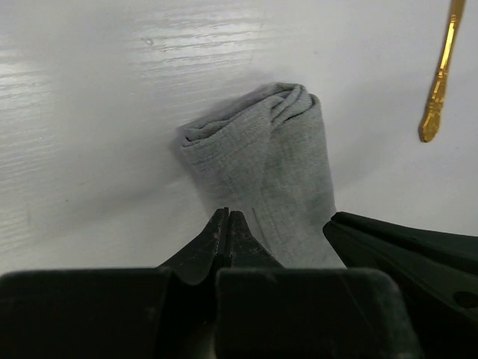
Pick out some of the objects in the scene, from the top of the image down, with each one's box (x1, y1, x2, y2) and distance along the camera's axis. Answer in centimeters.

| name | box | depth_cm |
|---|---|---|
| gold cutlery handle | [419, 0, 466, 142] | 27.6 |
| gray folded cloth | [181, 83, 343, 268] | 17.6 |

